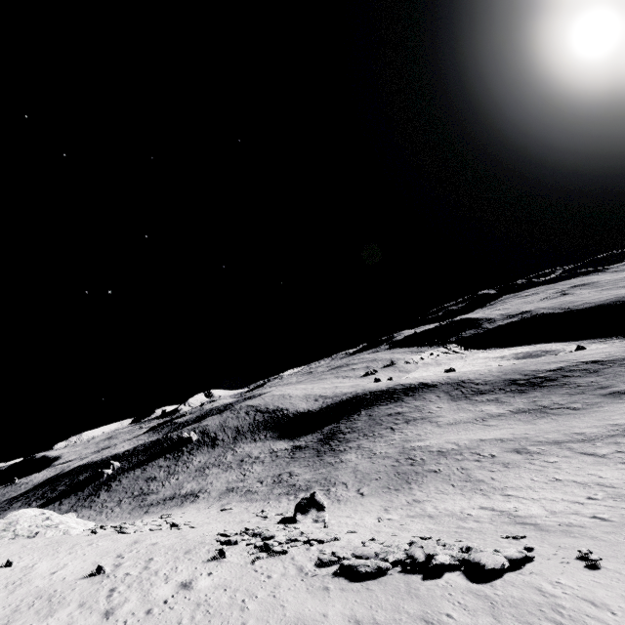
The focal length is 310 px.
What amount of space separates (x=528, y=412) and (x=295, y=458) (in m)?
41.5

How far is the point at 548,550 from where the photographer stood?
48.1 feet

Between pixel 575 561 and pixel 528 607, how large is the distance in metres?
4.58

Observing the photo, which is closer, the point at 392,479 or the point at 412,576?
the point at 412,576

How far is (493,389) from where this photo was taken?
62812 mm

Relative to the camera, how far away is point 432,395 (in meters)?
69.8

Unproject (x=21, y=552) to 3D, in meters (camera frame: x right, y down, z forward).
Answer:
(-21.11, 17.42, 22.70)

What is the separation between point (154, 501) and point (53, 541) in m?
44.6

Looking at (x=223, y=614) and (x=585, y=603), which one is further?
(x=223, y=614)

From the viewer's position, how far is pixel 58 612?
14117mm

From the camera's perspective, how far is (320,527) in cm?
2525

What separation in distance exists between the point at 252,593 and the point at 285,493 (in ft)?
101

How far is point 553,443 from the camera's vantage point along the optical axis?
105 feet

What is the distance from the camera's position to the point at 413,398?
71.4 m

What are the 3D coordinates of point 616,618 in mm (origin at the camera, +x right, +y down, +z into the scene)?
(9567, 9628, 9828)

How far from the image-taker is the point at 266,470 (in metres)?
61.5

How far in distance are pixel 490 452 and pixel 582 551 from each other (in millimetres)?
22181

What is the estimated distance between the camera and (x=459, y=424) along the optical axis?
162 feet

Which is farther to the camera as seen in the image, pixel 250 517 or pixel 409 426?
pixel 409 426

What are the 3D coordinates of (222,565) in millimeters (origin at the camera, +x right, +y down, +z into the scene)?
(-5050, 14166, 17469)

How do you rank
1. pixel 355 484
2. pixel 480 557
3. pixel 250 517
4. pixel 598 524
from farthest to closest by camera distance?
pixel 355 484 > pixel 250 517 > pixel 598 524 > pixel 480 557

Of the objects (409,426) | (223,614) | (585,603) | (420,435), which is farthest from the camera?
(409,426)

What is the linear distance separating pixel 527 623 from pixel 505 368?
7553 cm
